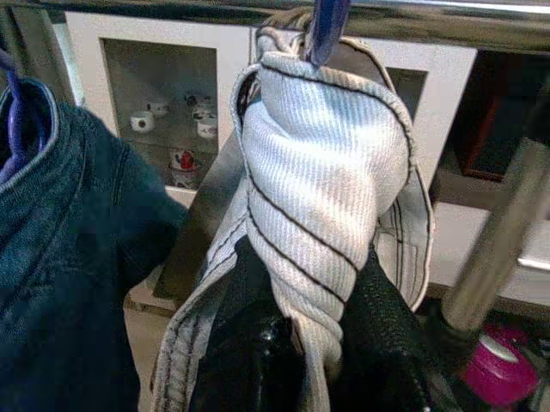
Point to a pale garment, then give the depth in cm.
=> column 323, row 188, 5.8 cm
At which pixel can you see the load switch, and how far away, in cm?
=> I can't find the load switch in this picture.
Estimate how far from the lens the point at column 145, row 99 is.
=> About 87.5 cm.
